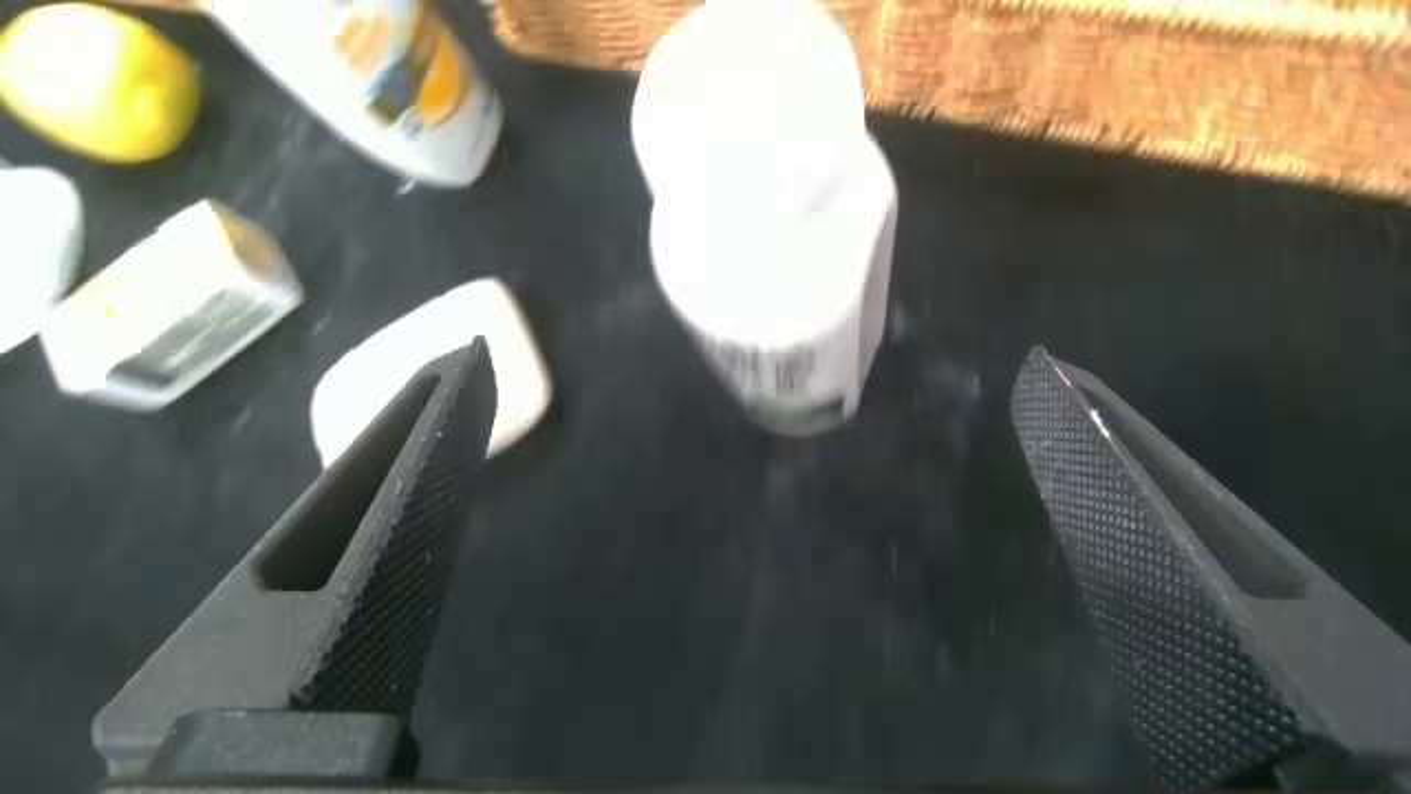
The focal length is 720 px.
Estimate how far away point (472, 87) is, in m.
0.291
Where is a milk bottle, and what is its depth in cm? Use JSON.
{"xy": [768, 210], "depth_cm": 13.6}
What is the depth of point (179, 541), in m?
0.298
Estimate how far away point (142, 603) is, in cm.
29.5
